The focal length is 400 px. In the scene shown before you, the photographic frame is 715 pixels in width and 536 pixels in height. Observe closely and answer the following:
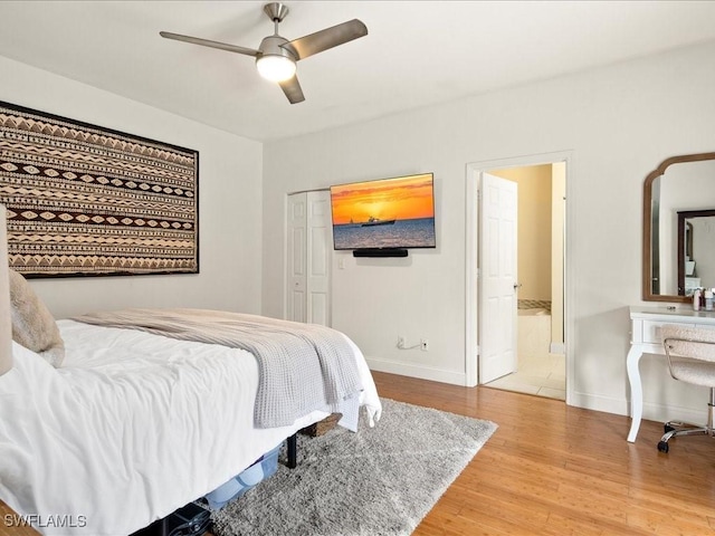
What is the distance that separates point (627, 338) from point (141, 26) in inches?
158

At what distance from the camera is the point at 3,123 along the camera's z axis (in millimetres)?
2965

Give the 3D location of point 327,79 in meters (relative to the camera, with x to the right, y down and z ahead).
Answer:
(-0.25, -1.56, 3.32)

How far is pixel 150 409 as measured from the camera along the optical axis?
137cm

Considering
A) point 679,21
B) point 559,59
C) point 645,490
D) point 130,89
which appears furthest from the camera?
point 130,89

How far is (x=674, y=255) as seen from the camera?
2.83 metres

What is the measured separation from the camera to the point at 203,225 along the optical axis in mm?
4414

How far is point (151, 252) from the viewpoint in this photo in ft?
12.7

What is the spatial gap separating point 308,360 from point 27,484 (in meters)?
1.12

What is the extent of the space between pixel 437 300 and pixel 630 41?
2.44 meters

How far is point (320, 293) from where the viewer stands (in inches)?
185

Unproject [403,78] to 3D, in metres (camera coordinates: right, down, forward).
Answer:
(0.38, -1.55, 3.28)

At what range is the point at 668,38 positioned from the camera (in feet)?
8.80

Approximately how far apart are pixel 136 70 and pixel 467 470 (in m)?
3.72

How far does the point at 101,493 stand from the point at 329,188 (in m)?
3.73

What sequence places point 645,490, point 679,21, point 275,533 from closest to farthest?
point 275,533, point 645,490, point 679,21

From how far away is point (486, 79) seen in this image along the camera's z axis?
10.8 feet

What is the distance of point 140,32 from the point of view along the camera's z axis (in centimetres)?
266

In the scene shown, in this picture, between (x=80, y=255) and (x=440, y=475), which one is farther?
(x=80, y=255)

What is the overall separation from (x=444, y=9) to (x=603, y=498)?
2768mm

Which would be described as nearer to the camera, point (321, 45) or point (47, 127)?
point (321, 45)

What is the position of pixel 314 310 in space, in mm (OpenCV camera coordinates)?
(-510, 510, 4738)
